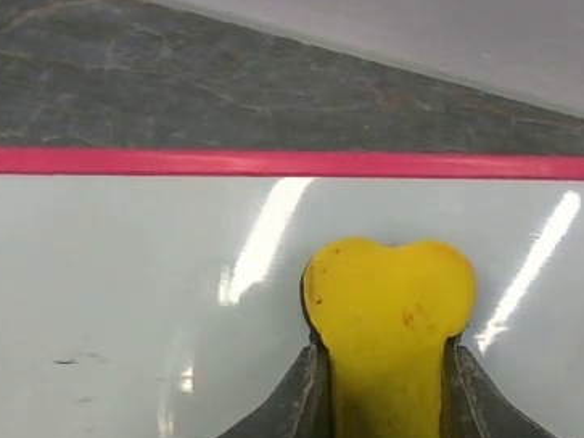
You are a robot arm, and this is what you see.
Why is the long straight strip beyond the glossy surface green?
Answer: The strip isn't green; it is pinkish red.
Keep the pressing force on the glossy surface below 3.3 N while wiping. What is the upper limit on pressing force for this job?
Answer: 3.3 N
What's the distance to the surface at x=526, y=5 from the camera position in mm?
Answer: about 438 mm
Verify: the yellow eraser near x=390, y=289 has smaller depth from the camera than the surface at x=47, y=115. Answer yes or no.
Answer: yes
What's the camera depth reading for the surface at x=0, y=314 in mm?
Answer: about 159 mm
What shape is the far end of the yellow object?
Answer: It has two rounded lobes, like the end of a cartoon bone.
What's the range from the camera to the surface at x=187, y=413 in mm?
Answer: about 157 mm
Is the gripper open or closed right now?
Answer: It looks closed around the yellow object between its dark fingers.
